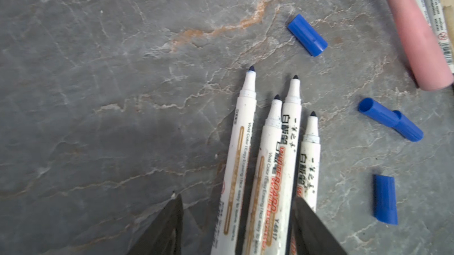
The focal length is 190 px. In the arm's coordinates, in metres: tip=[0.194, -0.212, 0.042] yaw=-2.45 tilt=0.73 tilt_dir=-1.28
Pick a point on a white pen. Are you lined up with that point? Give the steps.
White pen: pixel (230, 208)
Going straight down, the gripper lands at: (216, 198)
Gap right in the picture ~ 0.007 m
Gap up in the picture ~ -0.004 m
Picture right, in the arm's axes = (cos(yaw), sin(yaw)) = (cos(-2.45), sin(-2.45)) = (-0.770, -0.638)
Picture up, in the arm's axes = (-sin(yaw), cos(yaw)) = (0.638, -0.770)
Move = gap right * picture right + gap up * picture up = 0.007 * (-0.770, -0.638) + (-0.004) * (0.638, -0.770) = (-0.008, -0.001) m
Target = tip + move = (0.194, -0.212) + (-0.008, -0.001) = (0.186, -0.213) m
Length of the move = sqrt((-0.008)**2 + (-0.001)**2) = 0.008 m
Lined up (within 0.02 m)? 0.008 < 0.02, so yes
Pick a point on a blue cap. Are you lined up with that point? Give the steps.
Blue cap: pixel (299, 26)
Going straight down, the gripper lands at: (216, 198)
Gap right in the picture ~ 0.064 m
Gap up in the picture ~ 0.118 m
Picture right, in the arm's axes = (cos(yaw), sin(yaw)) = (cos(-2.45), sin(-2.45)) = (-0.770, -0.638)
Picture up, in the arm's axes = (-sin(yaw), cos(yaw)) = (0.638, -0.770)
Move = gap right * picture right + gap up * picture up = 0.064 * (-0.770, -0.638) + 0.118 * (0.638, -0.770) = (0.026, -0.132) m
Target = tip + move = (0.194, -0.212) + (0.026, -0.132) = (0.220, -0.344) m
Length of the move = sqrt(0.026**2 + (-0.132)**2) = 0.135 m
Lined up (within 0.02 m)? 0.135 >= 0.02, so no
